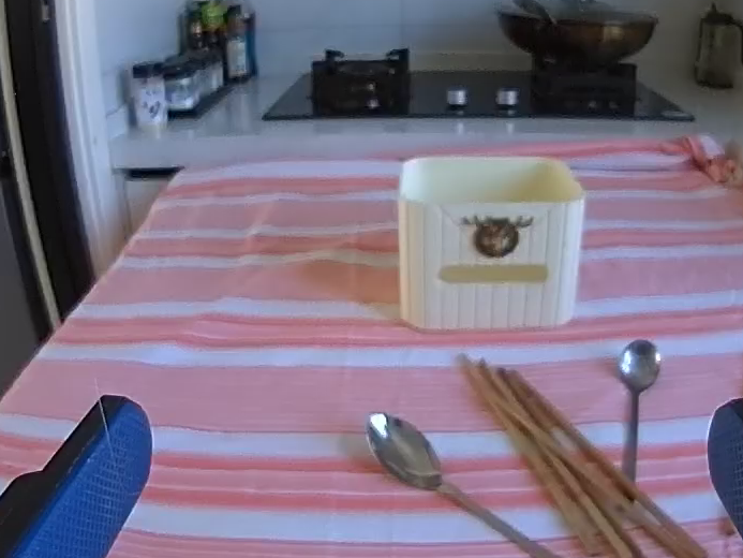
A mislabeled point sits on the large spoon near (400,444) although it was supposed to mark the wok near (573,28). Is the mistake an offset to the left or right?
Answer:
Left.
To push the small spoon near (638,363) away from the large spoon near (400,444), which side of the small spoon near (638,363) does my hand go on, right or left, from the camera's view?
Answer:
Left.
Suppose the image is mirrored so that its left and right trade places. Is the wok near (573,28) then on the right or left side?
Answer:
Left.
